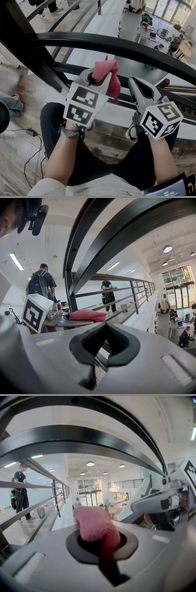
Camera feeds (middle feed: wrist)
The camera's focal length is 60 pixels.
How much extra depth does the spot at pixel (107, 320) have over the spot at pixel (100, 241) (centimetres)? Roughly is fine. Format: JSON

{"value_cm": 61}

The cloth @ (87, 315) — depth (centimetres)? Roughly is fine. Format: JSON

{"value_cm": 16}

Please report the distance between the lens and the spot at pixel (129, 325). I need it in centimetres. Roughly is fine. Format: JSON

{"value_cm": 86}

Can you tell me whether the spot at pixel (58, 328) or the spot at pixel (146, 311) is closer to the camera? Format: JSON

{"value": "spot at pixel (58, 328)"}

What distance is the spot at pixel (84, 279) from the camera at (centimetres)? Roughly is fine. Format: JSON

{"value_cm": 16}

